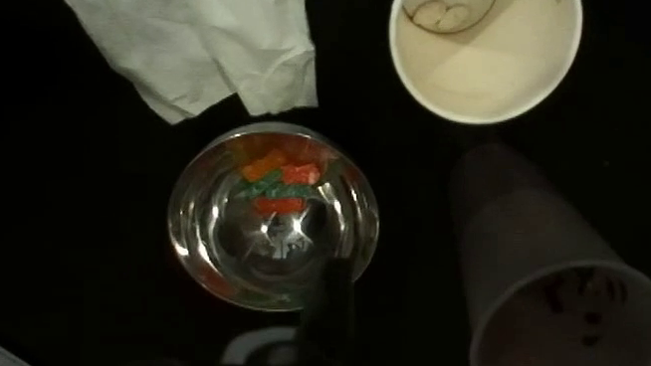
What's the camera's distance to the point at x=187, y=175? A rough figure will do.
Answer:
~16 inches.
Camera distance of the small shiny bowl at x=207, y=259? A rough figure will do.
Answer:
~17 inches.
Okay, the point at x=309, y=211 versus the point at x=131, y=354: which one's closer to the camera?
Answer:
The point at x=309, y=211.
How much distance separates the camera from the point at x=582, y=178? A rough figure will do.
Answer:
~19 inches.
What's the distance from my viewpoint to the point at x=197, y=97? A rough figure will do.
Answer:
~18 inches.
